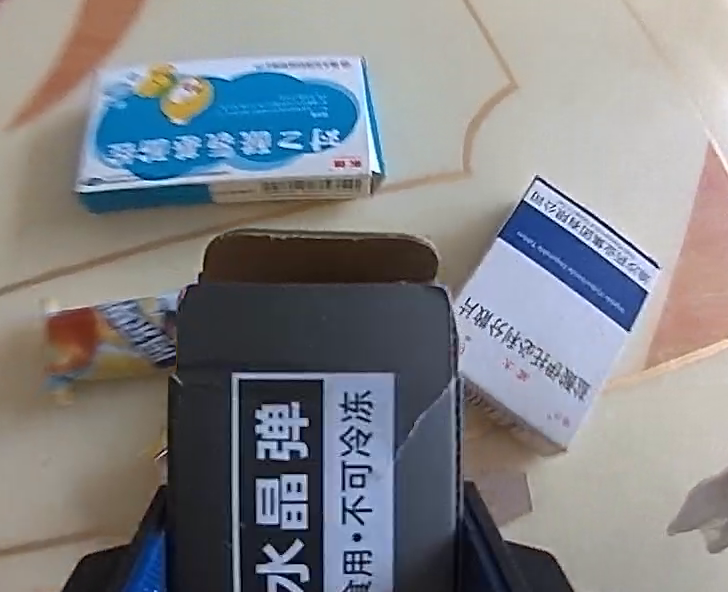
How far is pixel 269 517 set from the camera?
97mm

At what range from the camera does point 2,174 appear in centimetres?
23.1

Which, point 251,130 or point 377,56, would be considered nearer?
point 251,130

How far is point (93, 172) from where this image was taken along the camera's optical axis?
0.211 metres

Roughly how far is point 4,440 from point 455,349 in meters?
0.176

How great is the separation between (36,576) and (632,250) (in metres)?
0.249

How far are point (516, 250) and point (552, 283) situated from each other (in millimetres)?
17

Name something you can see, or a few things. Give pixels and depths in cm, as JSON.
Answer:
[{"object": "table", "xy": [571, 37], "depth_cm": 28.5}, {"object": "dark grey box", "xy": [316, 547], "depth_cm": 9.7}]

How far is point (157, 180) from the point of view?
0.693 feet

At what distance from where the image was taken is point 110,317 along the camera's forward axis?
0.606 ft

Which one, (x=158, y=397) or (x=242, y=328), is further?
(x=158, y=397)

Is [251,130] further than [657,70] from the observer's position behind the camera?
No

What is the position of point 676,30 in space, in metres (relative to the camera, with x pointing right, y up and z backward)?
(0.182, 0.156, -0.300)

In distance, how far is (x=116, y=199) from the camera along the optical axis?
216 mm

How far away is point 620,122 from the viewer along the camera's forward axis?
0.268m

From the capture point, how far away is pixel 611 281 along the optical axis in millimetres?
212

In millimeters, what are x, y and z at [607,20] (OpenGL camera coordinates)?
(134, 152, -294)

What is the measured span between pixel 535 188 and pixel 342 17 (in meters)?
0.128
